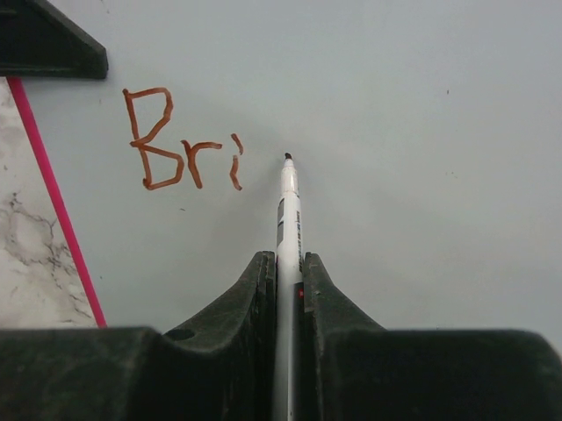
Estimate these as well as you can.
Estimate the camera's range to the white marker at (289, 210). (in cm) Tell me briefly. Roughly 16.1 centimeters from the viewpoint.
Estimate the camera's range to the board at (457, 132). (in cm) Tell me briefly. Roughly 19.2 centimeters from the viewpoint.
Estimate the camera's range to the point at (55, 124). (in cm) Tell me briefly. Roughly 19.4 centimeters from the viewpoint.
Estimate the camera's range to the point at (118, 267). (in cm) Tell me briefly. Roughly 24.0 centimeters from the viewpoint.
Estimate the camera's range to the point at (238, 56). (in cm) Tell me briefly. Roughly 17.7 centimeters from the viewpoint.
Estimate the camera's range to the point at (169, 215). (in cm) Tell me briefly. Roughly 22.1 centimeters from the viewpoint.
